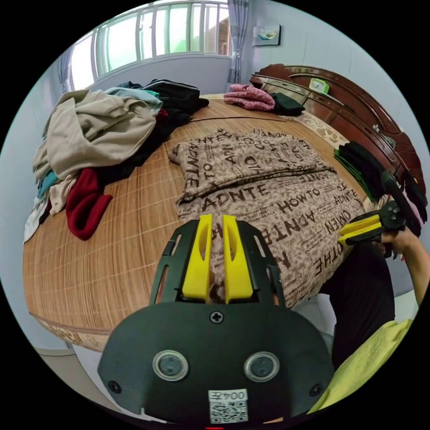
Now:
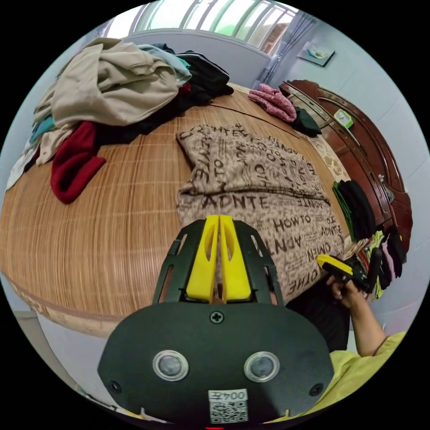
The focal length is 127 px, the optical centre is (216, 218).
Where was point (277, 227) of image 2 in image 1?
[284, 209]
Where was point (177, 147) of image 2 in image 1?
[170, 168]
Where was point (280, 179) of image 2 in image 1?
[273, 163]
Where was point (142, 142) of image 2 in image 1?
[139, 172]
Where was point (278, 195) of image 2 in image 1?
[277, 179]
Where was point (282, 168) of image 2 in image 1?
[274, 153]
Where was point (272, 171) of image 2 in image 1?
[263, 159]
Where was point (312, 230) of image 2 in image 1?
[325, 201]
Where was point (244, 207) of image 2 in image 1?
[243, 199]
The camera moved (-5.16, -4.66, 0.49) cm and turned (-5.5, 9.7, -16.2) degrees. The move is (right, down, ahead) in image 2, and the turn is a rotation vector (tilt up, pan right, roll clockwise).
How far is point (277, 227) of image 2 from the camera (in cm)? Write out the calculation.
Match in image 1: (284, 209)
Lens distortion: too large to triangulate
Depth ≈ 41.8 cm
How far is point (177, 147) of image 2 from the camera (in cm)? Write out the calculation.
Match in image 1: (170, 168)
Lens distortion: too large to triangulate
Depth ≈ 43.3 cm
